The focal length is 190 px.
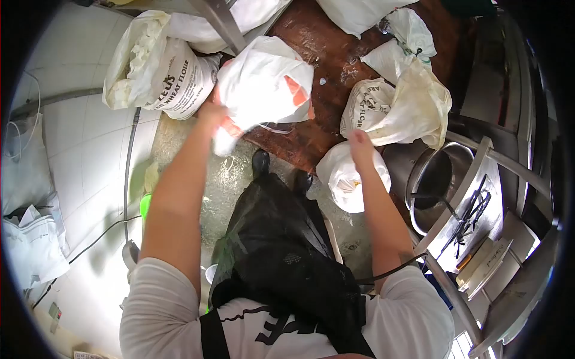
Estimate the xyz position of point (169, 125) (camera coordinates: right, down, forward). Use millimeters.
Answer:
(-739, -373, 997)

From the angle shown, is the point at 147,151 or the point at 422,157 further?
the point at 147,151

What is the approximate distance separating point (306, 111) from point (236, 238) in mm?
649

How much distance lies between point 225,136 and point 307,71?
355mm

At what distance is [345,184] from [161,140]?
1157 mm

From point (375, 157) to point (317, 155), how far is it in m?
0.358

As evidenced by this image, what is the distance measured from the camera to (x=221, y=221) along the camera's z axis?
1.328m

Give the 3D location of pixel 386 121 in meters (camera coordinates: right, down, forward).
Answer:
(0.383, -0.228, 0.578)

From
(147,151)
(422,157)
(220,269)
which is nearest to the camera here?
(220,269)

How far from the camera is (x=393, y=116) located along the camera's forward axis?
0.551m

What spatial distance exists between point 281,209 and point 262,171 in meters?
0.508

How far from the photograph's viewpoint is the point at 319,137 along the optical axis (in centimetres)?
96.4

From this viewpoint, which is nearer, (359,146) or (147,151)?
(359,146)

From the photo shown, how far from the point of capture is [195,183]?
30.1 cm

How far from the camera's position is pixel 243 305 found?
8.06 inches

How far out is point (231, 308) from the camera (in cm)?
20.0

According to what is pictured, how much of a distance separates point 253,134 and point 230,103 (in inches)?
17.03

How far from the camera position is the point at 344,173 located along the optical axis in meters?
0.682

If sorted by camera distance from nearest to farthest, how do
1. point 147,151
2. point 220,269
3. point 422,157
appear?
point 220,269 → point 422,157 → point 147,151

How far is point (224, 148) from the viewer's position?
51.5 centimetres

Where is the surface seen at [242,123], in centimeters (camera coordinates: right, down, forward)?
(-13.4, -19.8, 58.1)

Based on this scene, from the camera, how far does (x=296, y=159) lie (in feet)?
3.206
